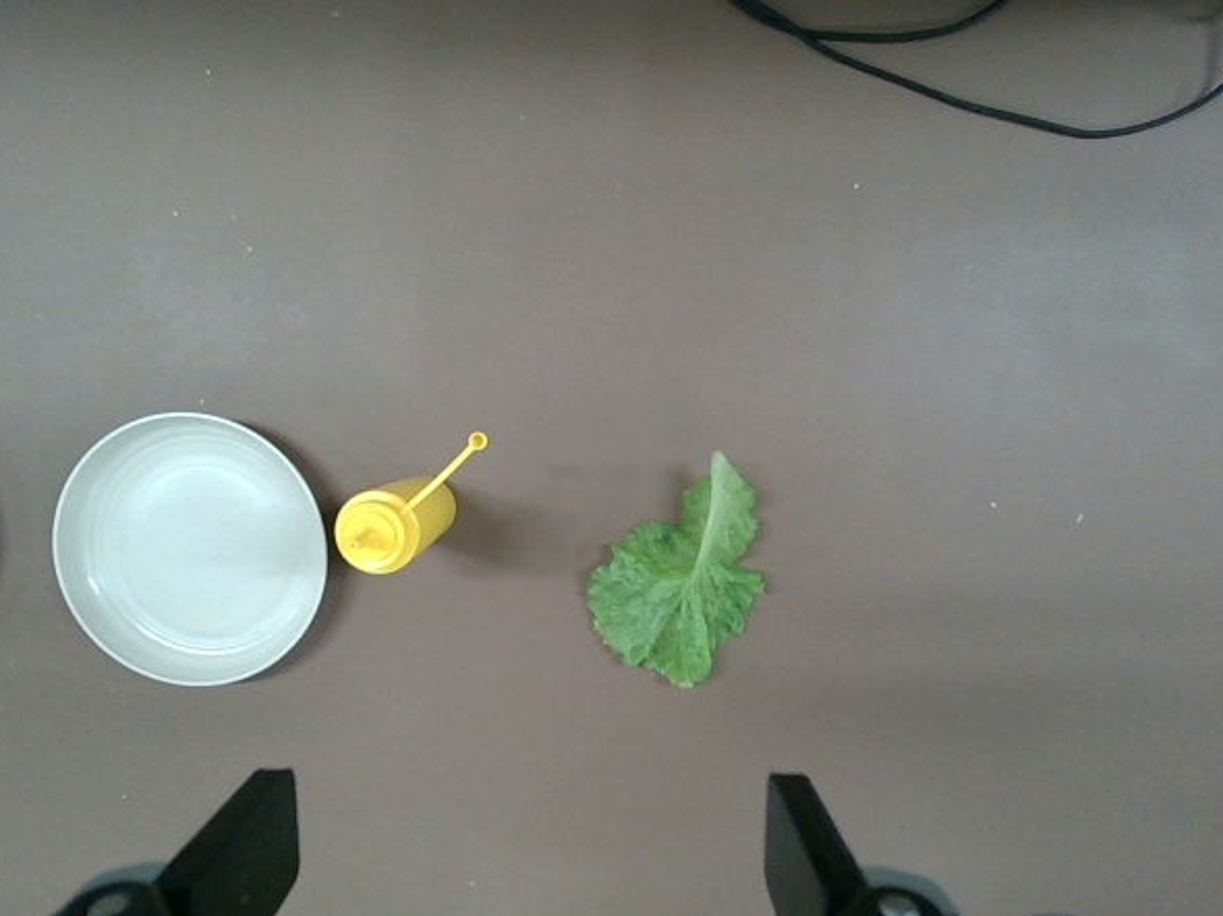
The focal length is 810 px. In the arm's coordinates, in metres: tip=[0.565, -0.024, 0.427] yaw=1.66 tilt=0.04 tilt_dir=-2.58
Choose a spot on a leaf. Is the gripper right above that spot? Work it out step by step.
Leaf: pixel (672, 595)
Spot straight below the gripper: (582, 536)
Error right in the image ≈ 0.064 m
Error up in the image ≈ -0.042 m
Image right, in the arm's axes = (cos(yaw), sin(yaw)) = (cos(1.66), sin(1.66)) = (-0.089, 0.996)
Image up, in the arm's axes = (-sin(yaw), cos(yaw)) = (-0.996, -0.089)
Move = error right × image right + error up × image up = 0.064 × (-0.089, 0.996) + (-0.042) × (-0.996, -0.089) = (0.036, 0.067) m
Target = tip + move = (0.565, -0.024) + (0.036, 0.067) = (0.601, 0.043) m
Length of the move = √(0.036² + 0.067²) = 0.076 m
Lined up (within 0.02 m)? 0.076 ≥ 0.02, so no
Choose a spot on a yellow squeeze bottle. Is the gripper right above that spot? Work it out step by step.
Yellow squeeze bottle: pixel (390, 523)
Spot straight below the gripper: (582, 536)
Error right in the image ≈ -0.101 m
Error up in the image ≈ 0.027 m
Image right, in the arm's axes = (cos(yaw), sin(yaw)) = (cos(1.66), sin(1.66)) = (-0.089, 0.996)
Image up, in the arm's axes = (-sin(yaw), cos(yaw)) = (-0.996, -0.089)
Move = error right × image right + error up × image up = -0.101 × (-0.089, 0.996) + 0.027 × (-0.996, -0.089) = (-0.018, -0.103) m
Target = tip + move = (0.565, -0.024) + (-0.018, -0.103) = (0.547, -0.127) m
Length of the move = √((-0.018)² + (-0.103)²) = 0.105 m
Lined up (within 0.02 m)? 0.105 ≥ 0.02, so no
